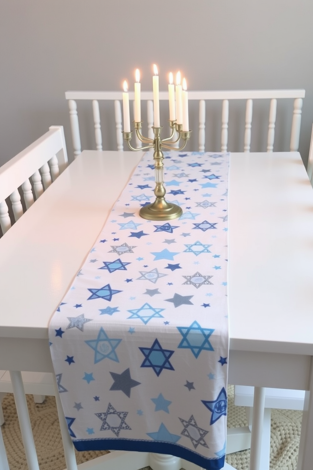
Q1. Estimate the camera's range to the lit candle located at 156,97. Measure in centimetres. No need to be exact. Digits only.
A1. 179

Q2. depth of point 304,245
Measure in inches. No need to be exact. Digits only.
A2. 70

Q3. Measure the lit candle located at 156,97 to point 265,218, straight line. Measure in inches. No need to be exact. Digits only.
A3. 17

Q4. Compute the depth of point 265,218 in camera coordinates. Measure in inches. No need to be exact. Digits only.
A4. 76

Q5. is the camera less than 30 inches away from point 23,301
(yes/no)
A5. No

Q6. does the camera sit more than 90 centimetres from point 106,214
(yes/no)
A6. Yes

